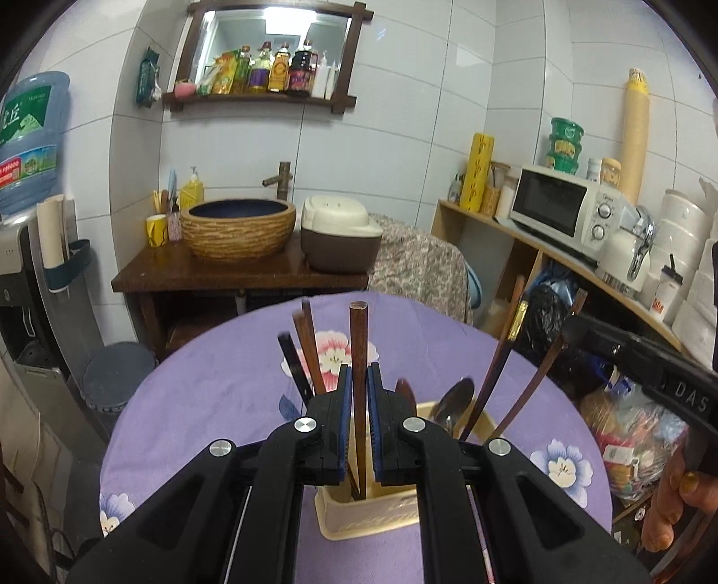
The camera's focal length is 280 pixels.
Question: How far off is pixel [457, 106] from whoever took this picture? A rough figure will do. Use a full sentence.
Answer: The camera is separated from pixel [457, 106] by 102cm.

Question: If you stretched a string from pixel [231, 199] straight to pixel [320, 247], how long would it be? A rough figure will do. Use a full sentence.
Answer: The 3D distance between pixel [231, 199] and pixel [320, 247] comes to 48cm.

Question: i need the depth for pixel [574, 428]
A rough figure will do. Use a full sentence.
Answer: From the viewpoint of this photo, pixel [574, 428] is 35cm away.

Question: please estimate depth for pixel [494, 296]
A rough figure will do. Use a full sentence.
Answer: The z-distance from the camera to pixel [494, 296] is 115cm.

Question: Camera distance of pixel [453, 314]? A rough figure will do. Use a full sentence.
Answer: The camera is separated from pixel [453, 314] by 99cm.

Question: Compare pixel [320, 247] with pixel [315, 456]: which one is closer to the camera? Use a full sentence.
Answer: From the camera's viewpoint, the closer of pixel [320, 247] and pixel [315, 456] is pixel [315, 456].

